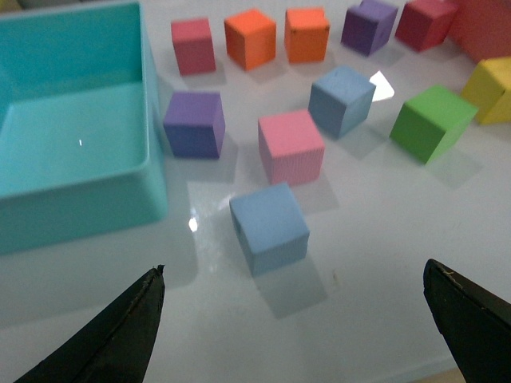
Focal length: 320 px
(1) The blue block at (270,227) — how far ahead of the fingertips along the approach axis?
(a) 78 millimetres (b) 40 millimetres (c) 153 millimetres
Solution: c
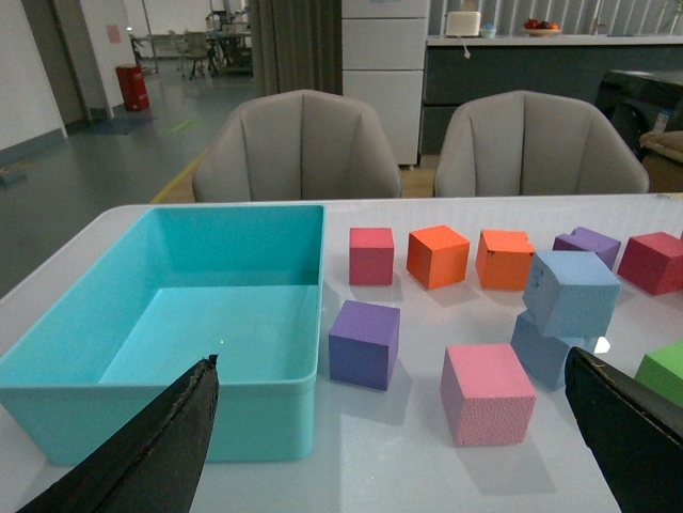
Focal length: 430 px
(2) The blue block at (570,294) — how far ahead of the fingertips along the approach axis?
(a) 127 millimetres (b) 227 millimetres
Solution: b
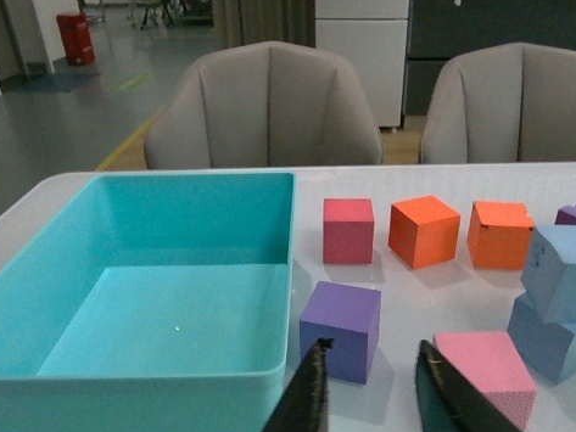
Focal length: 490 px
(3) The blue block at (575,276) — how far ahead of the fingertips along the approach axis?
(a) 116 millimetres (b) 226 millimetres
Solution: b
